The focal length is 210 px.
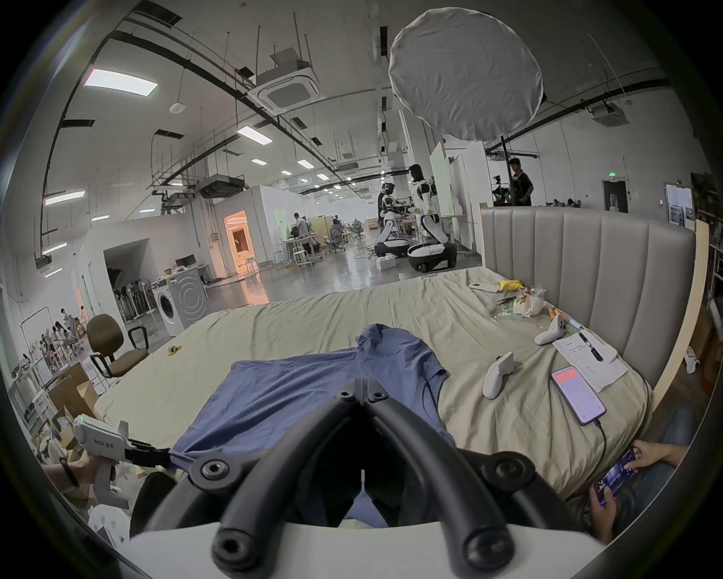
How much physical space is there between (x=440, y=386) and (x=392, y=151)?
27.535ft

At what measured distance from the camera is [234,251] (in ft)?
23.14

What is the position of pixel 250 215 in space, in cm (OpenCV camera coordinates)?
(-400.5, -265.6, 673.5)

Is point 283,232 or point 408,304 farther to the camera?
point 283,232

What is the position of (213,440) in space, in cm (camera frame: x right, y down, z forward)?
(-33.7, 34.2, 32.7)

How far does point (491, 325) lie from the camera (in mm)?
597

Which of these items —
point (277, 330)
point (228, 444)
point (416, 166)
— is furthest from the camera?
point (416, 166)

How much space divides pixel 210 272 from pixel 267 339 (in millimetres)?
8039

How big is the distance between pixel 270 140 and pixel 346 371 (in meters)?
5.76

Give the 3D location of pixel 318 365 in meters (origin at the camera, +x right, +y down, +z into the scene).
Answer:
(-0.126, 0.223, 0.592)

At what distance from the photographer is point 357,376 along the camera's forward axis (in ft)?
1.73

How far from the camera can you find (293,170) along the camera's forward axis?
7179 mm

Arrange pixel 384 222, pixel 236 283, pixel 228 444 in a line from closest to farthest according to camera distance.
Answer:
pixel 228 444, pixel 384 222, pixel 236 283

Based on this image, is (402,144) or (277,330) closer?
(277,330)

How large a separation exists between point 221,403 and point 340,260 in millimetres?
5121

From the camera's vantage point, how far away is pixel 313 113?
18.201 ft

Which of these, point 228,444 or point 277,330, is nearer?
point 228,444

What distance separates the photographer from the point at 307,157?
691.6 centimetres

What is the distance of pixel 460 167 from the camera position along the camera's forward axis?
3.13 m

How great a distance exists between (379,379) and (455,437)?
237 millimetres

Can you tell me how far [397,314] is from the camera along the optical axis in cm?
82.1

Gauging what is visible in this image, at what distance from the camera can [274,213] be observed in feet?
23.05

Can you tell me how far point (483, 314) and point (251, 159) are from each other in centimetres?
927.5
